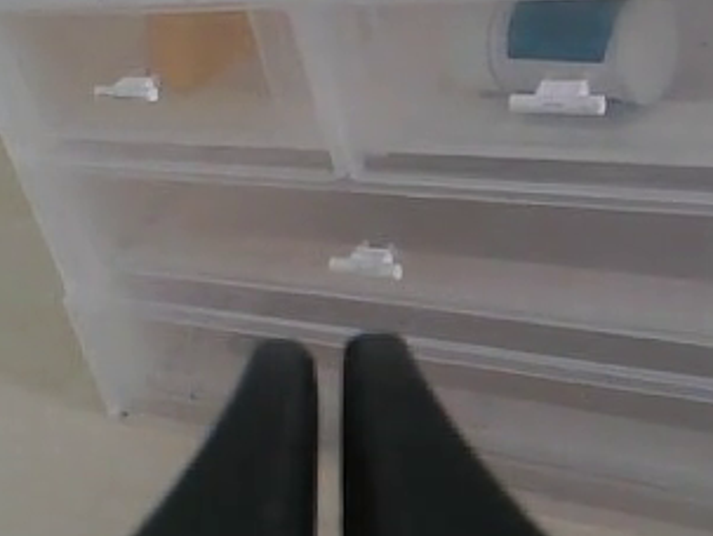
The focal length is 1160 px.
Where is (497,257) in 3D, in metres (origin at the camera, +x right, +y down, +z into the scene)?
(0.050, -0.004, 0.416)

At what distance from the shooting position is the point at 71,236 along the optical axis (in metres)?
0.52

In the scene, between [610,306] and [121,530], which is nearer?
[610,306]

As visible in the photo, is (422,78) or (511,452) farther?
(511,452)

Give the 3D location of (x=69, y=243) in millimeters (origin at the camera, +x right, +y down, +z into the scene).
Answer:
(-128, -11, 518)

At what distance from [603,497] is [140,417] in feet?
0.76

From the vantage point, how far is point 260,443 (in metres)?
0.10

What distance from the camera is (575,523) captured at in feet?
1.53

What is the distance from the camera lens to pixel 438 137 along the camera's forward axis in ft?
1.32

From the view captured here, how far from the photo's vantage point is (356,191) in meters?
0.43

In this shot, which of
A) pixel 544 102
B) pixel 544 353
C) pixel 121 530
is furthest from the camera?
pixel 121 530

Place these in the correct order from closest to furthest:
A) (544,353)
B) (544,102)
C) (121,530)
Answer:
1. (544,102)
2. (544,353)
3. (121,530)

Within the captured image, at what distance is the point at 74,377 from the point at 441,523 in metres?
0.56

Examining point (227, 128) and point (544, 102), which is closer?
point (544, 102)

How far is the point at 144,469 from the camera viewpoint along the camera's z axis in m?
0.55

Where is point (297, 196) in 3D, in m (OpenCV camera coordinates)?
(-0.023, -0.028, 0.448)

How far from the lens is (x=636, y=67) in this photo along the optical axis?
14.03 inches

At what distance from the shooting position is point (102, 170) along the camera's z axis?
48.7 cm

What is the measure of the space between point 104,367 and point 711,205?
1.022 feet

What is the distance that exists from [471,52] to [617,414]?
0.15 m

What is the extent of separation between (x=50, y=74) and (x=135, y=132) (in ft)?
0.16

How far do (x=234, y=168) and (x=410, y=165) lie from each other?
79 mm

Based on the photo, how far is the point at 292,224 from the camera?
1.498 ft
